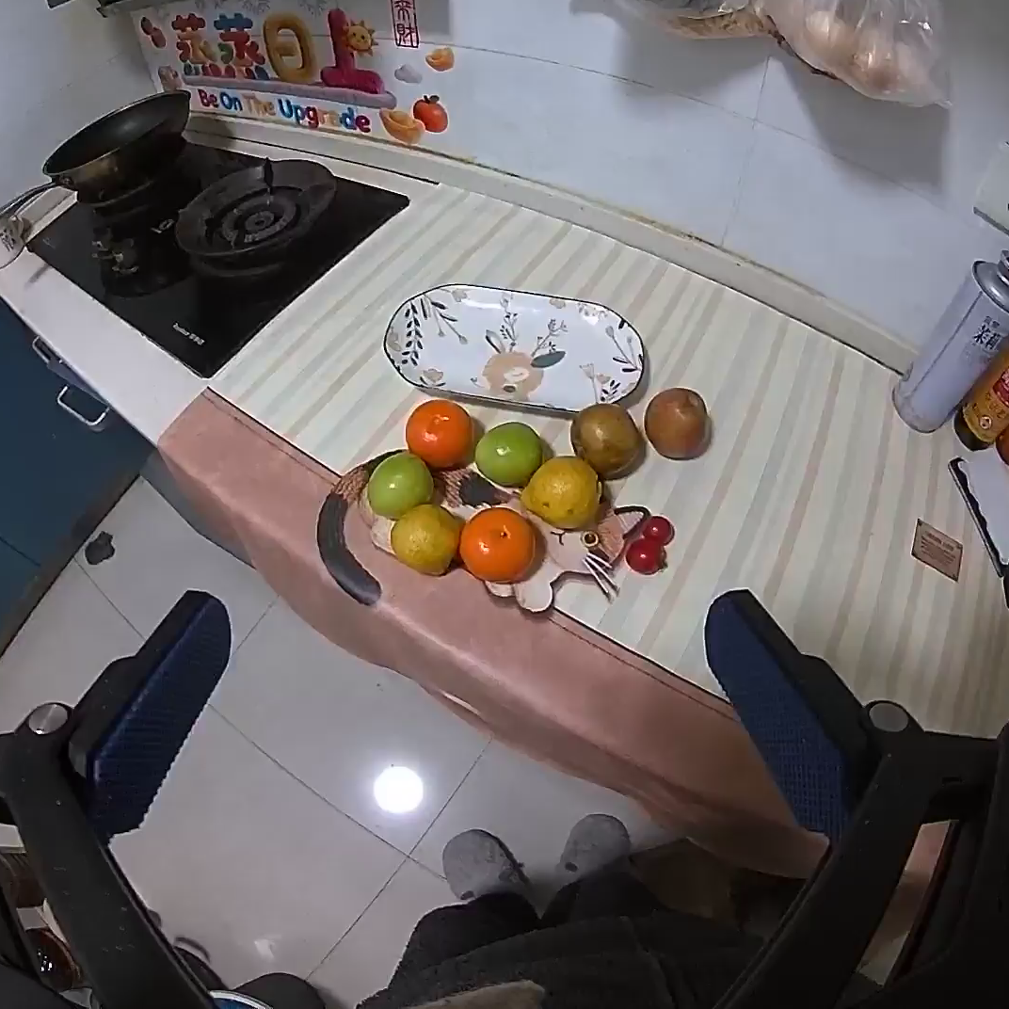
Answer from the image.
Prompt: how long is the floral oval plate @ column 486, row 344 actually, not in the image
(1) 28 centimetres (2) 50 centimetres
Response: 1

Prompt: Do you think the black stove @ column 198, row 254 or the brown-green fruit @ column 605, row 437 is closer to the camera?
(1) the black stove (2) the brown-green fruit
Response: 2

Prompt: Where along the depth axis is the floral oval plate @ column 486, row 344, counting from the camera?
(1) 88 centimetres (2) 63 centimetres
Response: 2

